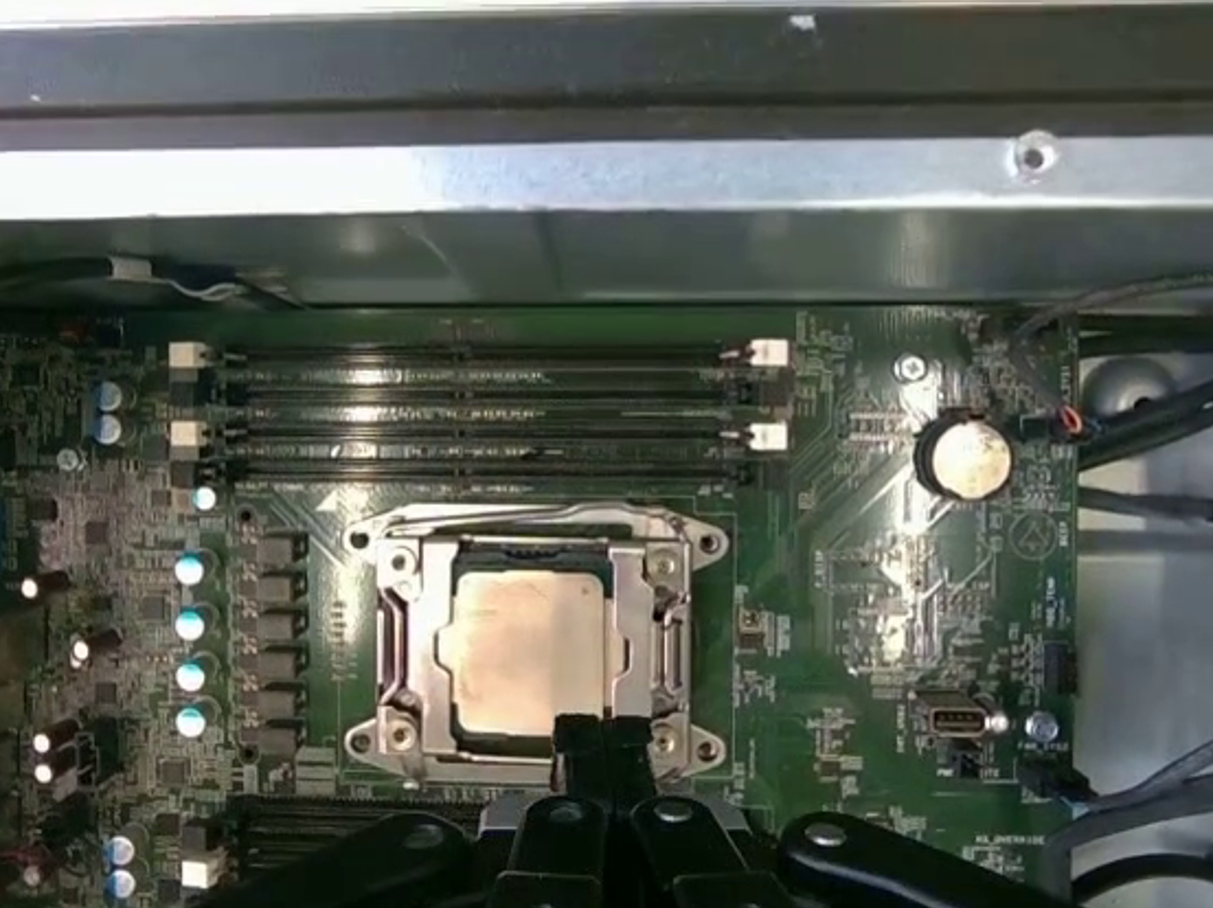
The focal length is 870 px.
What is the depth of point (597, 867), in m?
0.101
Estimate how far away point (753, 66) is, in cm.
8.2
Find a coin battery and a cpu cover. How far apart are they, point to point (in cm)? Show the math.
Coin battery: at (961, 455), depth: about 22.2 cm
Cpu cover: at (402, 641), depth: about 23.2 cm
Gap across the image: about 15.3 cm
Depth gap = 23.2 - 22.2 = 1.0 cm
Straight-line distance = sqrt(gap across the image^2 + depth gap^2) = sqrt(15.3^2 + 1.0^2) = 15.3 cm
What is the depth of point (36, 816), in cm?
23.8
